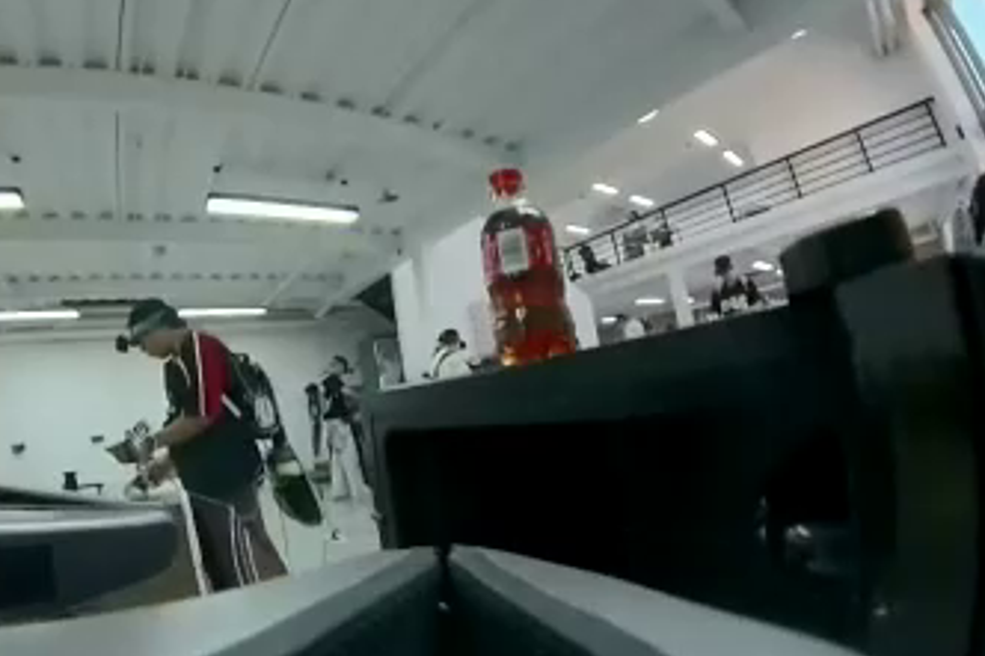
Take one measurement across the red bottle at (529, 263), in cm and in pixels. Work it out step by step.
Real span: about 5.3 cm
Endpoints: (485, 272), (555, 258)
Span in pixels = sqrt((555 - 485)^2 + (272 - 258)^2) = 71 px
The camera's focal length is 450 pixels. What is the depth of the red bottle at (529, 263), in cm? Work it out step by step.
Distance from the camera = focal length * real span / span in pixels = 450 * 5.3 / 71 = 33.6 cm
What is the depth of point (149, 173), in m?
2.817
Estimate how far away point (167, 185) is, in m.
3.035
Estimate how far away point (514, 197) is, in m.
0.348
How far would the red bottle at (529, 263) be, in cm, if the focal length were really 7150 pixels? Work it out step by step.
Distance from the camera = focal length * real span / span in pixels = 7150 * 5.3 / 71 = 533.7 cm
